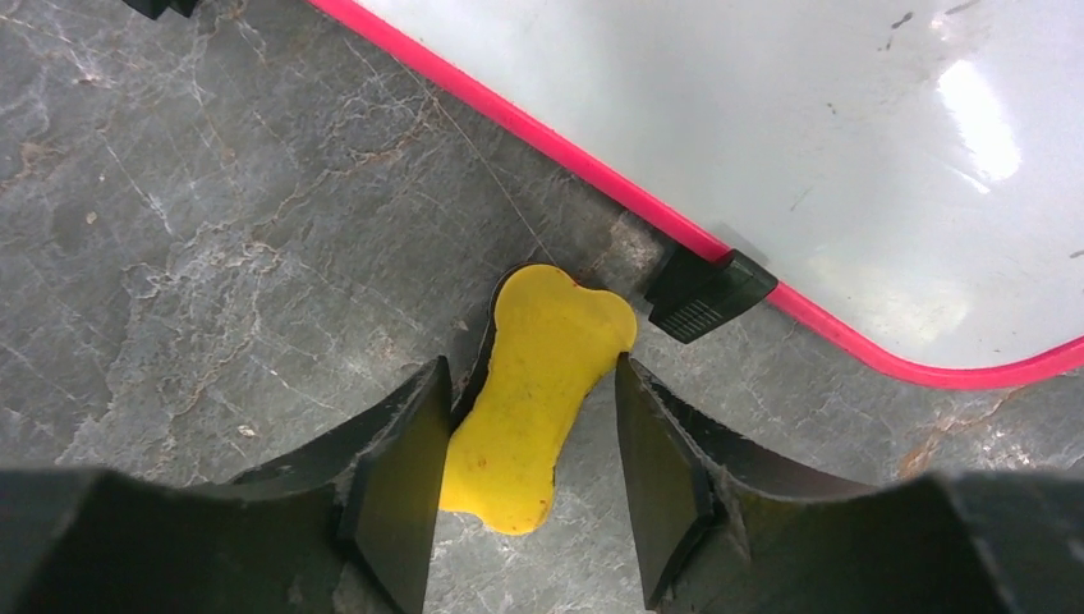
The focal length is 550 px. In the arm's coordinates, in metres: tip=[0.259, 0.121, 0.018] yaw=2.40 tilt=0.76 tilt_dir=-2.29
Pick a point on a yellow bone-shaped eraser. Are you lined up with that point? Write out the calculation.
Yellow bone-shaped eraser: pixel (536, 397)
Where the gripper would land if lowered vertically: (533, 371)
Offset right in the image ≈ 0.001 m
Offset up in the image ≈ -0.004 m
Image right, in the arm's axes = (cos(yaw), sin(yaw)) = (cos(2.40), sin(2.40)) = (-0.737, 0.675)
Image up, in the arm's axes = (-sin(yaw), cos(yaw)) = (-0.675, -0.737)
Move = offset right × image right + offset up × image up = 0.001 × (-0.737, 0.675) + (-0.004) × (-0.675, -0.737) = (0.002, 0.004) m
Target = tip + move = (0.259, 0.121) + (0.002, 0.004) = (0.261, 0.125) m
Distance to move = √(0.002² + 0.004²) = 0.004 m
Lined up (within 0.02 m)? 0.004 < 0.02, so yes
